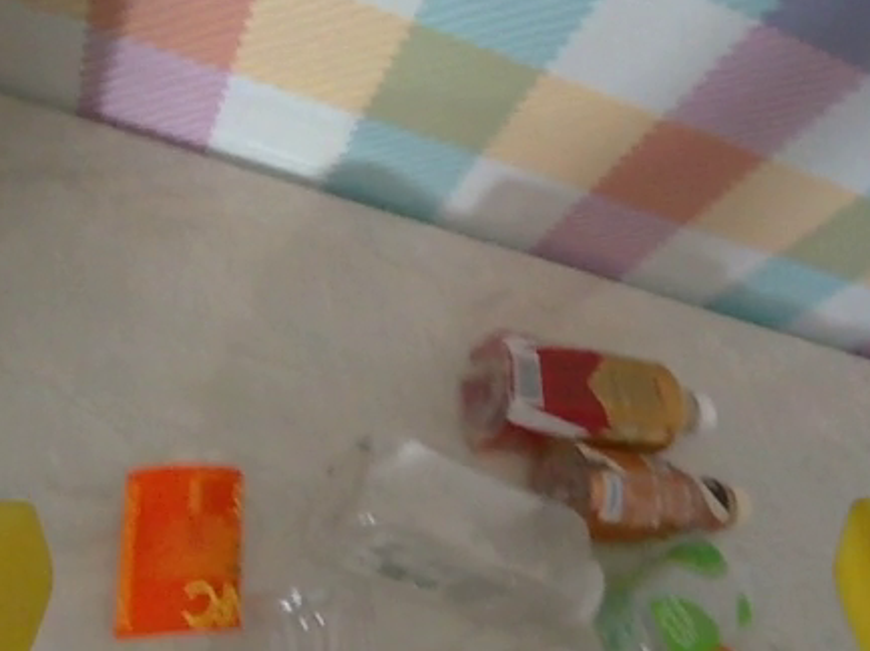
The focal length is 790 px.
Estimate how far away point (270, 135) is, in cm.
54.2
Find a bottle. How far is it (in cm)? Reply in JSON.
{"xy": [631, 493], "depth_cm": 47.9}
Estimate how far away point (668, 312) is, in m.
0.66
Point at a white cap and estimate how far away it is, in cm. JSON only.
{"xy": [708, 416], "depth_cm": 56.0}
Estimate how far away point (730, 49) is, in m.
0.46
